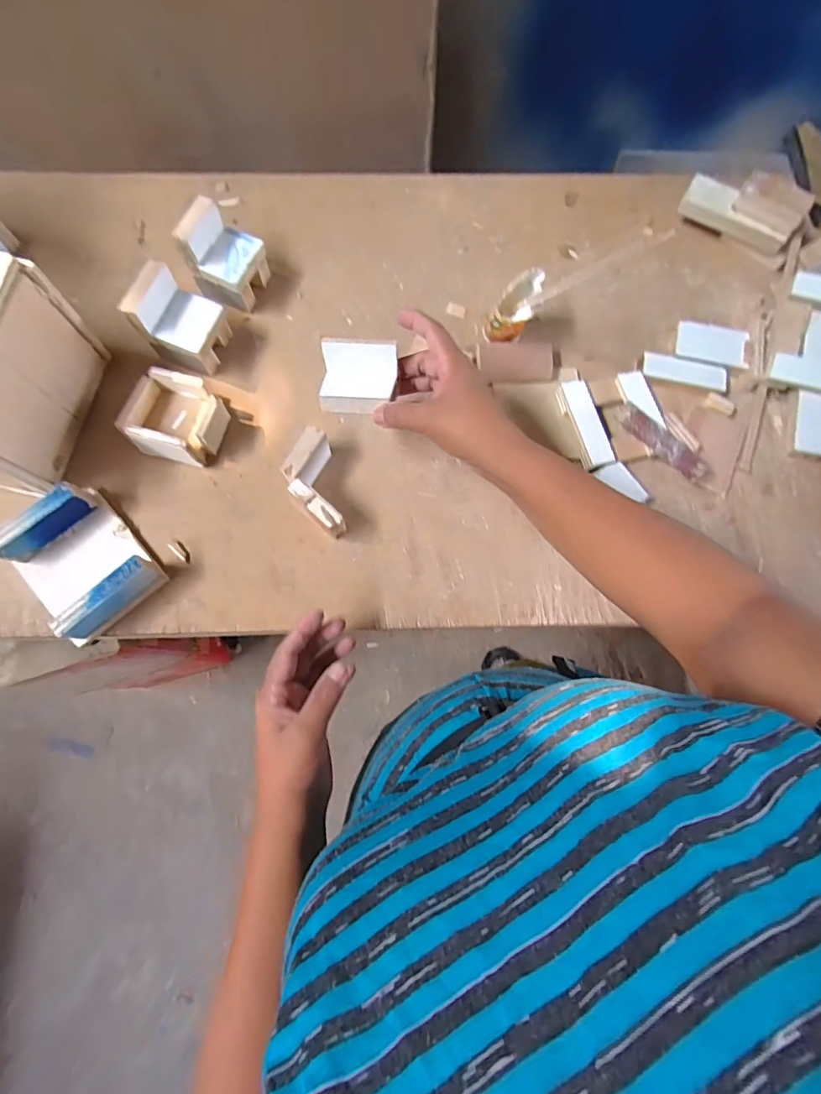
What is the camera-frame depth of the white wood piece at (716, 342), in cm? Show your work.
Opposite edges: (676, 337), (746, 351)
Physical size across the line of sight ≈ 7.6 cm
Size in the image = √((746 − 676)² + (351 − 337)²) = 71 px
Focal length ≈ 490 px
Depth = focal length × physical size / size in the image = 490 × 7.6 / 71 = 52.5 cm
